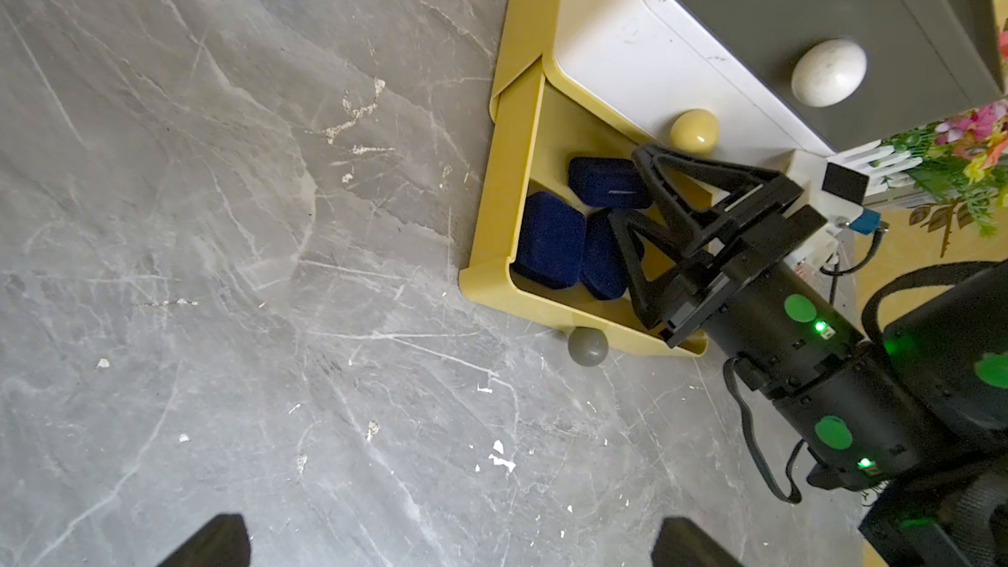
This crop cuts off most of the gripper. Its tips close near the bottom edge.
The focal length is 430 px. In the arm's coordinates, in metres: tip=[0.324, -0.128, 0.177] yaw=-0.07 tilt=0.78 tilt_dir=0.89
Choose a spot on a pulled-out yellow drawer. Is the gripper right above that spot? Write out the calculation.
Pulled-out yellow drawer: pixel (492, 201)
Spot straight below the gripper: (296, 434)
Gap right in the picture: about 0.120 m
Gap up in the picture: about 0.141 m
Picture right, in the arm's axes = (cos(yaw), sin(yaw)) = (cos(-0.07), sin(-0.07)) = (0.998, -0.070)
Picture up, in the arm's axes = (-sin(yaw), cos(yaw)) = (0.070, 0.998)
Move = gap right * picture right + gap up * picture up = 0.120 * (0.998, -0.070) + 0.141 * (0.070, 0.998) = (0.130, 0.132) m
Target = tip + move = (0.324, -0.128) + (0.130, 0.132) = (0.454, 0.004) m
Length of the move = sqrt(0.130^2 + 0.132^2) = 0.185 m
Lined up (within 0.02 m)? 0.185 >= 0.02, so no
